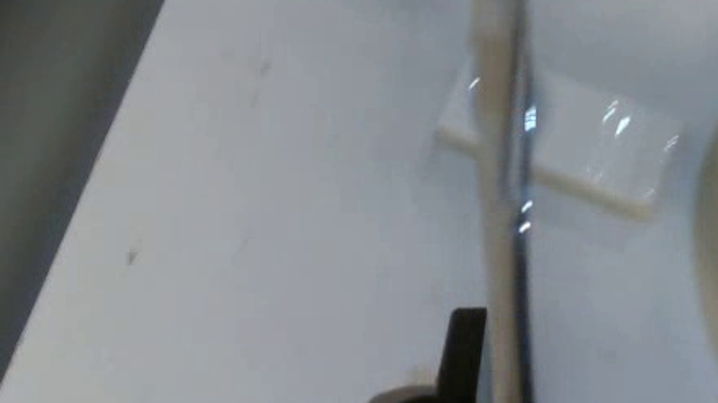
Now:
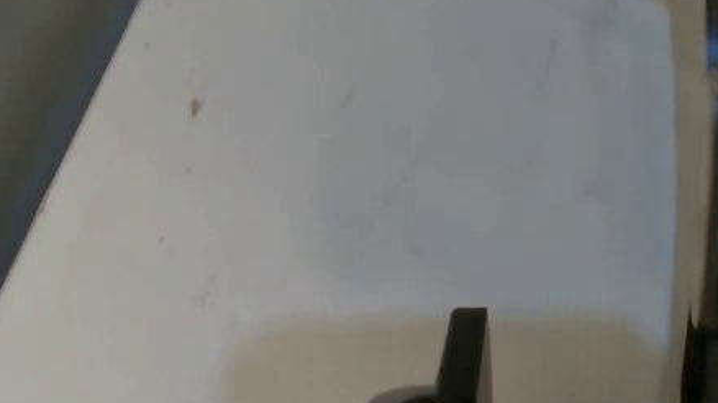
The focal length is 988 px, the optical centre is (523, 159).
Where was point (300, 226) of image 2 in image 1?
[214, 349]
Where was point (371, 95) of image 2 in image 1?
[262, 244]
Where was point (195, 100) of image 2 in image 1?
[131, 260]
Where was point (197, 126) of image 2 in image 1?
[133, 280]
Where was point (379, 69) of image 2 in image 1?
[267, 224]
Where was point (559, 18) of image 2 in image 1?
[397, 175]
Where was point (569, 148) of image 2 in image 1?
[409, 271]
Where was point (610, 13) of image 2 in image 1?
[434, 168]
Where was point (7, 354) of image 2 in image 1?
out of view
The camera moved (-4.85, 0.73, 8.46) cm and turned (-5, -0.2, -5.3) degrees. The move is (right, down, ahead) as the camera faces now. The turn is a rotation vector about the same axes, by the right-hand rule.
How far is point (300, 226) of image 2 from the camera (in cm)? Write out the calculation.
Same point in image 1: (214, 349)
Lens distortion: small
With the camera's turn undone = (214, 349) rotated by (5, 0.2, 5.3) degrees = (209, 232)
Shift in x = 209 − 300 = -91 px
Pixels from centre = 209 − 523 = -314 px
Depth = (focal length × move right − pixels from centre × move ahead) / shift = (988 × (-4.85) − (-314) × 8.46) / (-91) = (-4791.8 − (-2656.44)) / (-91) = -2135.36 / (-91) = 23.5 cm
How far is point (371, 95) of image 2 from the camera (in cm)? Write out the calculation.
Same point in image 1: (262, 244)
Lens distortion: small
With the camera's turn undone = (262, 244) rotated by (5, 0.2, 5.3) degrees = (264, 133)
Shift in x = 264 − 371 = -107 px
Pixels from centre = 264 − 523 = -259 px
Depth = (focal length × move right − pixels from centre × move ahead) / shift = (988 × (-4.85) − (-259) × 8.46) / (-107) = (-4791.8 − (-2191.14)) / (-107) = -2600.66 / (-107) = 24.3 cm
